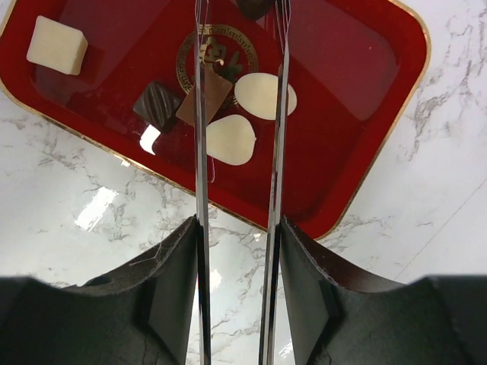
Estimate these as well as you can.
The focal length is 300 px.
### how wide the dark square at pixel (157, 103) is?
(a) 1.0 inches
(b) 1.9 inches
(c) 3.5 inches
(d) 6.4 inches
(a) 1.0 inches

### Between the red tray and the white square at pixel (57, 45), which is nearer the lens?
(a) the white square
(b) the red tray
(a) the white square

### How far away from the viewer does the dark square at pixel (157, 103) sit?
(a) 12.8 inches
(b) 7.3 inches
(b) 7.3 inches

